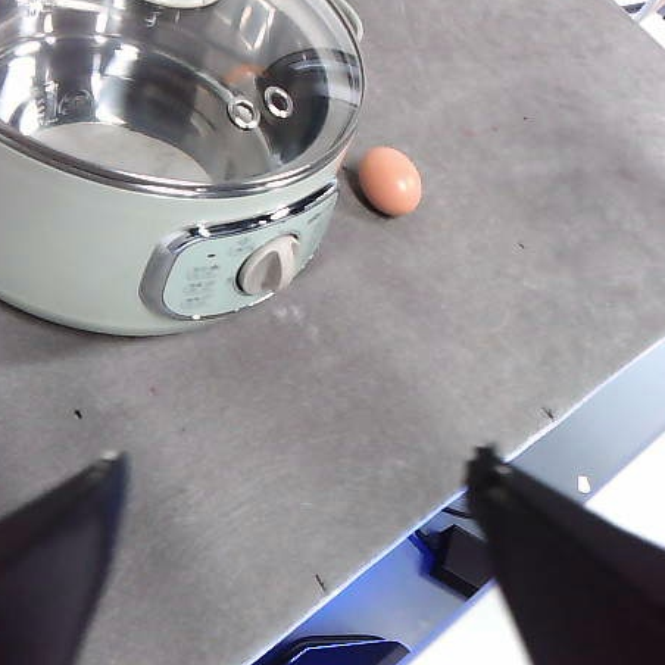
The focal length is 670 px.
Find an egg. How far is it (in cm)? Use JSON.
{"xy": [392, 183], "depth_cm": 51.4}
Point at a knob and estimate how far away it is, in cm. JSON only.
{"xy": [269, 267], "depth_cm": 34.5}
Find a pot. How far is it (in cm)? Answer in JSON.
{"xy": [116, 152], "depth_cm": 45.8}
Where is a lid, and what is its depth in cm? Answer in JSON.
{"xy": [186, 94], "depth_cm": 45.5}
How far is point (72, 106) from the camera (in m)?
0.449
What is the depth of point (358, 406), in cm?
42.6
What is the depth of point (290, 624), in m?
0.341
